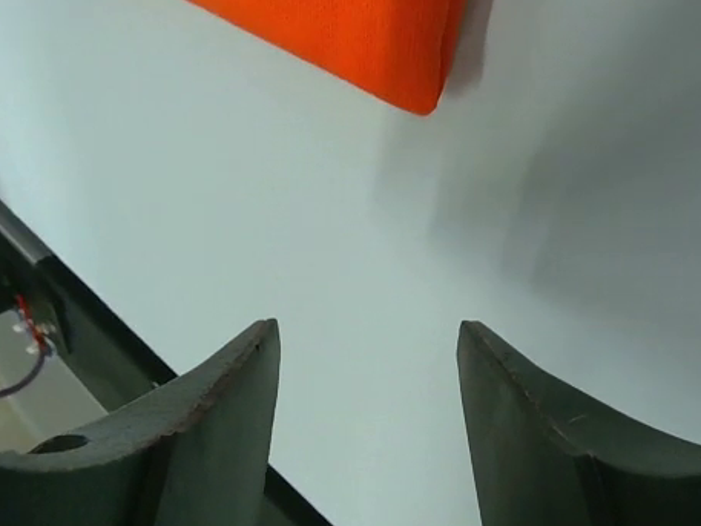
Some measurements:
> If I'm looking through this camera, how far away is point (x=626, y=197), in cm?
About 13.4 centimeters
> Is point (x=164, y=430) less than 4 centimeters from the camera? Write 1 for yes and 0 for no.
0
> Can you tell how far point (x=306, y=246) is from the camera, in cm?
About 22.9 centimeters
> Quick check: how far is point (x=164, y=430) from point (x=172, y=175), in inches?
About 8.5 inches
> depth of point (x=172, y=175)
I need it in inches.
About 11.0 inches
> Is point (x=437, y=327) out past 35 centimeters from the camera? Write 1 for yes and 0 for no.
0
